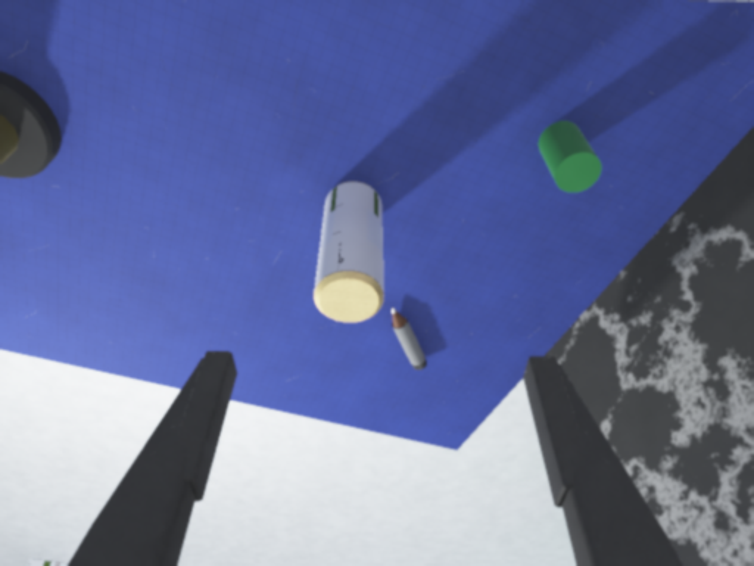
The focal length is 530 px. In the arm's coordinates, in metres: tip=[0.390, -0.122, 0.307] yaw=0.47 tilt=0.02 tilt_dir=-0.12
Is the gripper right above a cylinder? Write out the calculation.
Cylinder: at (569, 156)
Where the gripper would land: (375, 1)
Offset right in the picture: about 0.150 m
Offset up in the picture: about -0.094 m
Picture right, in the arm's axes = (cos(yaw), sin(yaw)) = (cos(0.47), sin(0.47)) = (0.892, 0.453)
Picture up, in the arm's axes = (-sin(yaw), cos(yaw)) = (-0.453, 0.892)
Move = offset right * picture right + offset up * picture up = 0.150 * (0.892, 0.453) + (-0.094) * (-0.453, 0.892) = (0.176, -0.016) m
Goal = tip + move = (0.390, -0.122) + (0.176, -0.016) = (0.566, -0.138) m
Length of the move = sqrt(0.176^2 + (-0.016)^2) = 0.177 m
Lined up (within 0.02 m)? 0.177 >= 0.02, so no
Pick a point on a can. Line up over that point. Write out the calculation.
Can: at (351, 254)
Where the gripper would land: (375, 1)
Offset right in the picture: about -0.017 m
Offset up in the picture: about -0.147 m
Picture right, in the arm's axes = (cos(yaw), sin(yaw)) = (cos(0.47), sin(0.47)) = (0.892, 0.453)
Picture up, in the arm's axes = (-sin(yaw), cos(yaw)) = (-0.453, 0.892)
Move = offset right * picture right + offset up * picture up = -0.017 * (0.892, 0.453) + (-0.147) * (-0.453, 0.892) = (0.051, -0.139) m
Goal = tip + move = (0.390, -0.122) + (0.051, -0.139) = (0.441, -0.261) m
Length of the move = sqrt(0.051^2 + (-0.139)^2) = 0.148 m
Lined up to begin with (within 0.02 m)? 0.148 >= 0.02, so no
